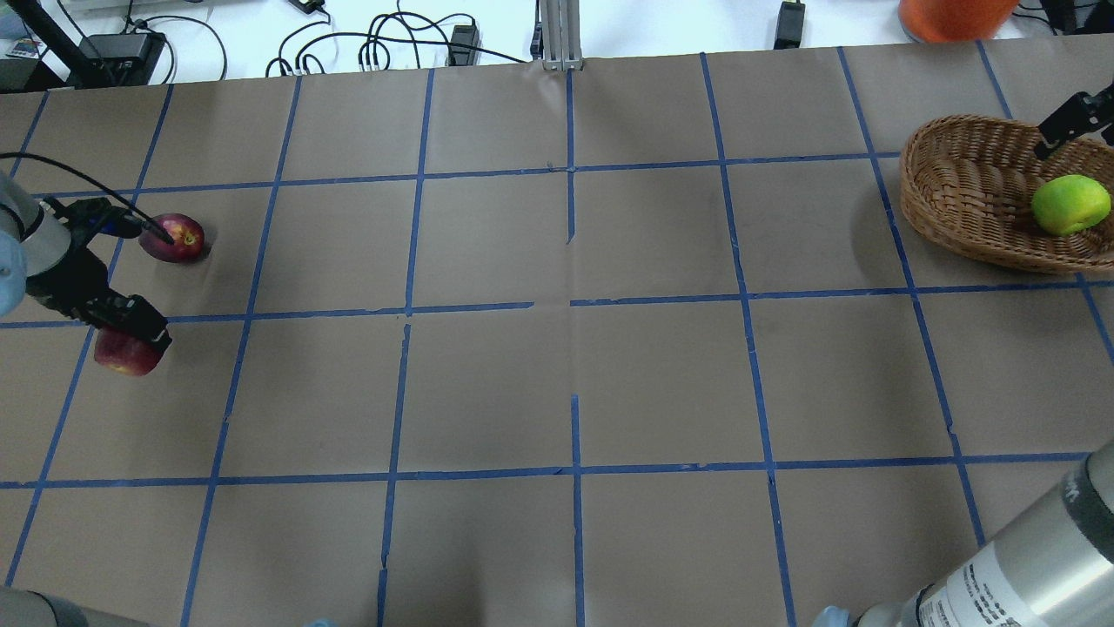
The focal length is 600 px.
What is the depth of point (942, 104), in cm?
99.4
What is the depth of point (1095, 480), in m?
0.341
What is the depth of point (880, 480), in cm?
76.3
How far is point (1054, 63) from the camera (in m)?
1.020
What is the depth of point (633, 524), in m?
0.755
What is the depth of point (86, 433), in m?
0.842
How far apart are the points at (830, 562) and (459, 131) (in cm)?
84.6
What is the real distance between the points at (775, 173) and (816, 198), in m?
0.074
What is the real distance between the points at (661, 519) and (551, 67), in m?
0.764
